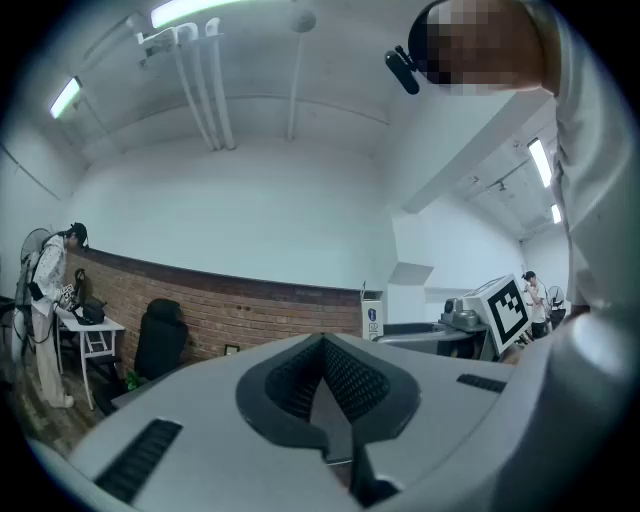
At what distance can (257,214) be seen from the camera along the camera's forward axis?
1220mm

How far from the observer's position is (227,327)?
1.03 meters

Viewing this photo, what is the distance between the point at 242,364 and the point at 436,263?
6.387ft

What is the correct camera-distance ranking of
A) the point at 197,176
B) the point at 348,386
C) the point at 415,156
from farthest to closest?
the point at 197,176 > the point at 415,156 > the point at 348,386

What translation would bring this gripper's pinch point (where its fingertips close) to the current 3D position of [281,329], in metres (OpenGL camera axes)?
(-0.297, -0.527, -0.999)

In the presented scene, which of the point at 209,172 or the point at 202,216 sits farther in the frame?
the point at 209,172

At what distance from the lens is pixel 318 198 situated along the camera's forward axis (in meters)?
1.38

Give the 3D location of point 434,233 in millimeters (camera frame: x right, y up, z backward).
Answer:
(1433, 280, -1588)

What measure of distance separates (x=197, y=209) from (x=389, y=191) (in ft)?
6.22

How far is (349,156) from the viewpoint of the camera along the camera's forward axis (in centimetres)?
169.1

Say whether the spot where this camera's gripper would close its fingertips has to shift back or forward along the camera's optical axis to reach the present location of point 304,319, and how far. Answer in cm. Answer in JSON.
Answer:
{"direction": "forward", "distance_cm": 105.5}

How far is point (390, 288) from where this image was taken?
117.1 cm

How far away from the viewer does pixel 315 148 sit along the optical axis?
1631 mm

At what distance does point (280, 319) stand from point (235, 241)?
718mm

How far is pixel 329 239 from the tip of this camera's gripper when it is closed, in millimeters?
1174

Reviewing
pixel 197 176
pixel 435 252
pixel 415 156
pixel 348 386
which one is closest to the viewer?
pixel 348 386

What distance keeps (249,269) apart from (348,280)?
770 mm

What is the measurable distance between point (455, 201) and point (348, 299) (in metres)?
2.54

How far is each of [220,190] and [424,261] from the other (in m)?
1.95

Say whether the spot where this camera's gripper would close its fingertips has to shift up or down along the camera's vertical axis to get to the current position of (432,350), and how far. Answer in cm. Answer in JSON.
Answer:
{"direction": "down", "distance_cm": 4.0}

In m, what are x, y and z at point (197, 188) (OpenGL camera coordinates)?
(-1.198, 0.674, -1.196)

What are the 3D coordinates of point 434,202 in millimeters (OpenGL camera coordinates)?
(1670, 773, -1794)

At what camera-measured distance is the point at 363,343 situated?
0.10 m

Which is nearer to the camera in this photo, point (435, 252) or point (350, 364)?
point (350, 364)

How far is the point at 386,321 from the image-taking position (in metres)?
1.09

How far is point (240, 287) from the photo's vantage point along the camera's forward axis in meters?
1.15

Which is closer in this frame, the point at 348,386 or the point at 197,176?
the point at 348,386
